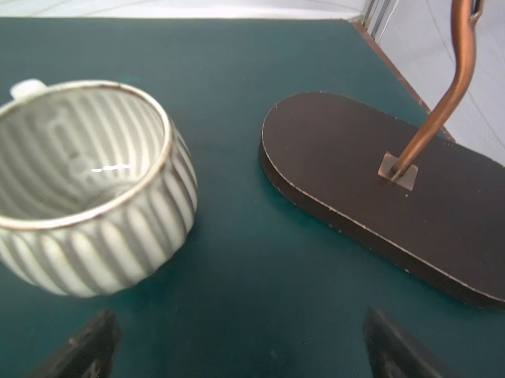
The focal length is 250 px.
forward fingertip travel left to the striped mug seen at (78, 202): 7.9 centimeters.
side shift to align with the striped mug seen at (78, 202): Left 10.1 centimeters.
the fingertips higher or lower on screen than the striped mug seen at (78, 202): Lower.
